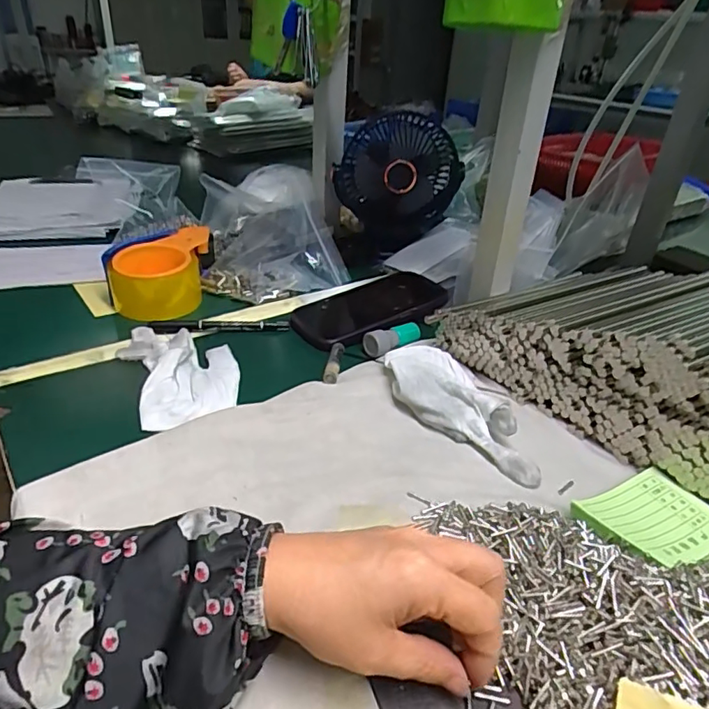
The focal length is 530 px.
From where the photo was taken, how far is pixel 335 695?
10.21 inches

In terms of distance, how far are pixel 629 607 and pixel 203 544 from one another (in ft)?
0.732

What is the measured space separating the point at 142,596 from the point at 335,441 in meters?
0.201

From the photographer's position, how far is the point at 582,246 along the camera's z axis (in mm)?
679

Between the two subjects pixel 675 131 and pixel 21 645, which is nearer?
pixel 21 645

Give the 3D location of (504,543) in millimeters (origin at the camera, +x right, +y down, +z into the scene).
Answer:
(93, 117, 331)

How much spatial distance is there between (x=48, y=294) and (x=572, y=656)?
622mm

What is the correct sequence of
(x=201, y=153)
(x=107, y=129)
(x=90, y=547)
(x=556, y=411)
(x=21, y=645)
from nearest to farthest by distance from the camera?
(x=21, y=645) → (x=90, y=547) → (x=556, y=411) → (x=201, y=153) → (x=107, y=129)

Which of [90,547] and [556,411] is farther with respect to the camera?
[556,411]

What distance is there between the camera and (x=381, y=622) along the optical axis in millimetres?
234

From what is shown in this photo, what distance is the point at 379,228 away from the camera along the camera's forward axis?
28.12 inches

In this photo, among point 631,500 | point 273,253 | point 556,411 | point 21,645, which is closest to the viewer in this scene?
point 21,645

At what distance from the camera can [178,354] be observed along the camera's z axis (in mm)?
475

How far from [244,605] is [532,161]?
43.3 centimetres

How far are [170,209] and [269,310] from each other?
318 mm

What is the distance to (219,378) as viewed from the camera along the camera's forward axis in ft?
1.530

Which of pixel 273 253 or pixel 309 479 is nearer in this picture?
pixel 309 479

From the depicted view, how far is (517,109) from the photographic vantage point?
45.1 cm

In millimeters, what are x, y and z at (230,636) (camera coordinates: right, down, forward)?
(-53, 121, 229)

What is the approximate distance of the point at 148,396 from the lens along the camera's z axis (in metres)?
0.439

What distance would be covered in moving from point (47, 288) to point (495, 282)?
50.4 centimetres

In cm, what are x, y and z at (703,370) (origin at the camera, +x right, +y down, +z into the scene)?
(22.6, 1.0, 34.6)

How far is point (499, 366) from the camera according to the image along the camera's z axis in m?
0.480
